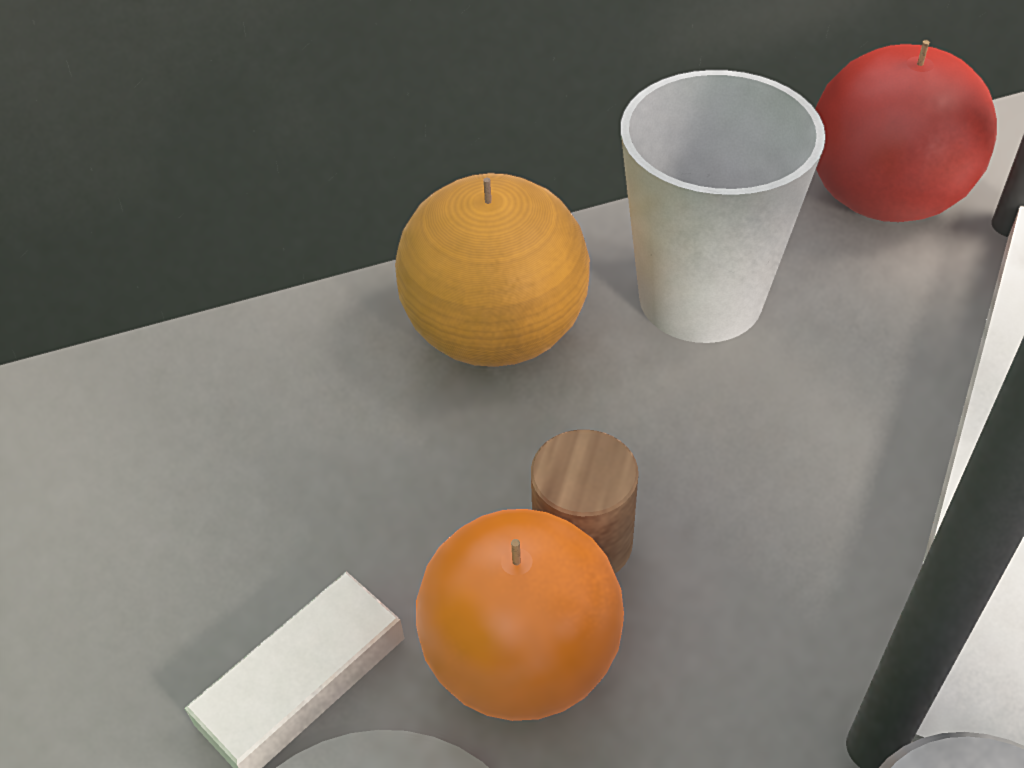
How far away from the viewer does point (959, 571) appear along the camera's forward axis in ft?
0.869

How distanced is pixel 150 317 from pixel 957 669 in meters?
0.628

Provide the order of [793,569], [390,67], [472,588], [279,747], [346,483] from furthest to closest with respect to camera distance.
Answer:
[390,67]
[346,483]
[793,569]
[279,747]
[472,588]

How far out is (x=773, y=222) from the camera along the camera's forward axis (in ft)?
1.358

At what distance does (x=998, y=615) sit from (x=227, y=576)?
25.7 cm

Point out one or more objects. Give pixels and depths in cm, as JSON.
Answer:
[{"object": "cylinder", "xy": [589, 488], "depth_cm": 37.1}]

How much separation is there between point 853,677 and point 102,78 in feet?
1.783

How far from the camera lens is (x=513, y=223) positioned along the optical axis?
1.371ft

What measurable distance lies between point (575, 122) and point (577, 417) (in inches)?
17.05

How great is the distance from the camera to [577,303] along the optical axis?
436mm

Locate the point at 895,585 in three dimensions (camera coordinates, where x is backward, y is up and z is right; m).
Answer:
(-0.392, -0.069, 0.131)

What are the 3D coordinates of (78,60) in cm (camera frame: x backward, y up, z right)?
(-66.8, 18.7, -25.1)

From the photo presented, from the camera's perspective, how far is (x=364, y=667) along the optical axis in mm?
374

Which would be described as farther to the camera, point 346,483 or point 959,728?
point 346,483

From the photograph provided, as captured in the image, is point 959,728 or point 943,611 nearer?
point 943,611

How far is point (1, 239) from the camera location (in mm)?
735

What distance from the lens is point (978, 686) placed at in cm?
34.9

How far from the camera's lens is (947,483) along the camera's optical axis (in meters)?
0.402
